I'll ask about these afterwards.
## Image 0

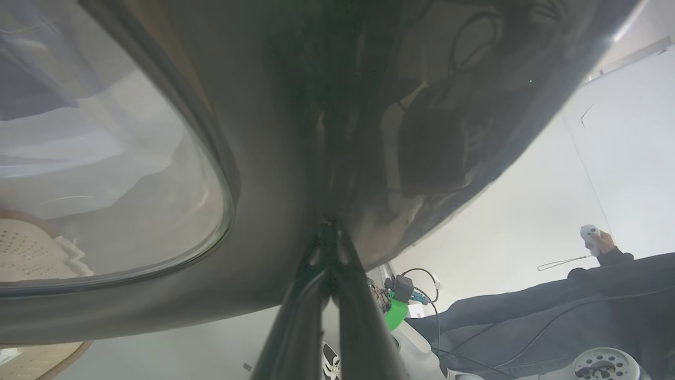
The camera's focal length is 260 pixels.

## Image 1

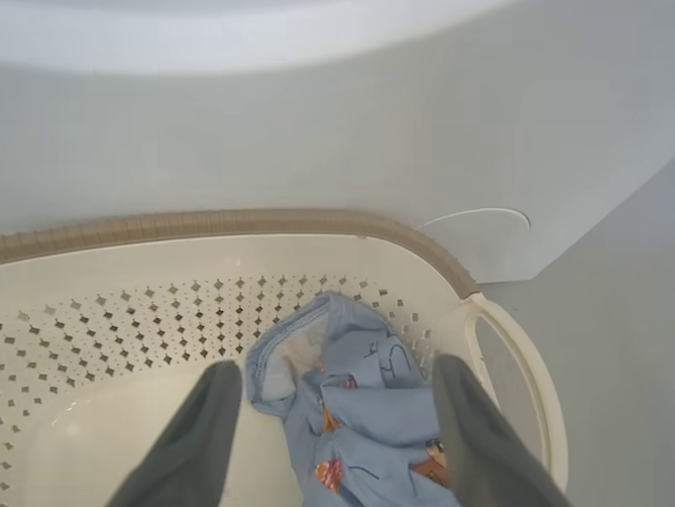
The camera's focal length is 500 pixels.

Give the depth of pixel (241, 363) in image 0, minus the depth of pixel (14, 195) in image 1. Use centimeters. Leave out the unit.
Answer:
34.8
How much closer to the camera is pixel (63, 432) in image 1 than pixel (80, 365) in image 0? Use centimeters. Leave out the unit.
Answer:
7.1
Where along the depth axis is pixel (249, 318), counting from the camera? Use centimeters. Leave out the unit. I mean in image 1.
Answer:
32.3
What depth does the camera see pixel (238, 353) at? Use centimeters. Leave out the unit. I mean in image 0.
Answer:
57.2
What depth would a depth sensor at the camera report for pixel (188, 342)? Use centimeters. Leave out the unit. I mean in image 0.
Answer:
51.4
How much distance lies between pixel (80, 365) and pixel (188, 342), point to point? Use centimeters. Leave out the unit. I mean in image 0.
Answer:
17.6
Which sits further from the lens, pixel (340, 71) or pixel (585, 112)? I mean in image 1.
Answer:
pixel (585, 112)
